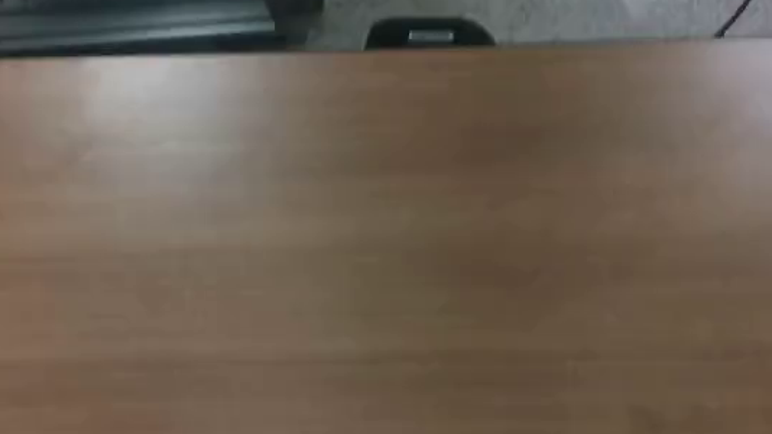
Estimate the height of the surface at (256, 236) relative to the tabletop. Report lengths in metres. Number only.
0.00
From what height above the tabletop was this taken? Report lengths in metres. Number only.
0.62
